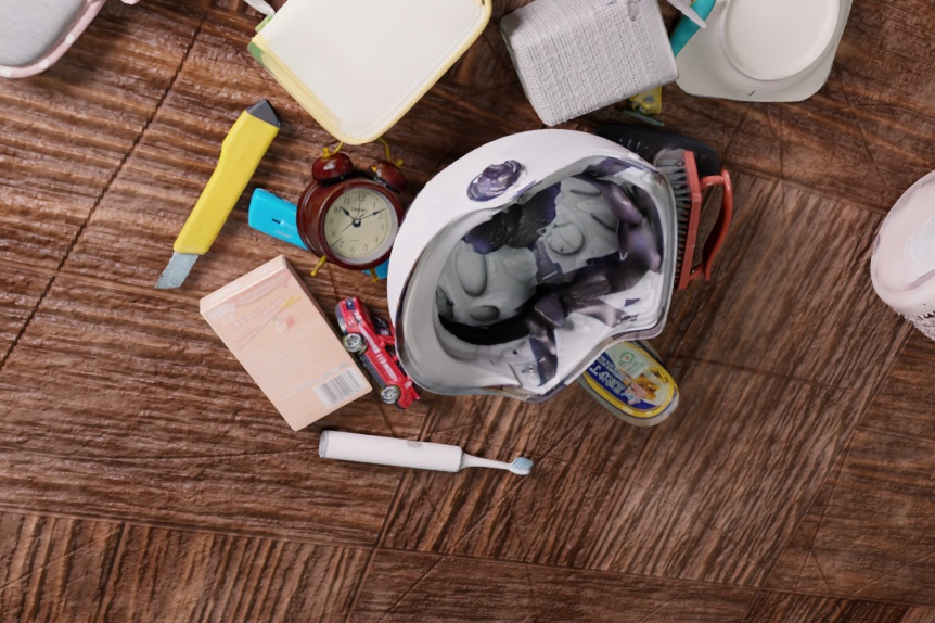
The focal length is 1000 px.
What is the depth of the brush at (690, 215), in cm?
91.1
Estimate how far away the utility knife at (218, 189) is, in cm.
81.7
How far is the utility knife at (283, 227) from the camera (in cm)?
86.1
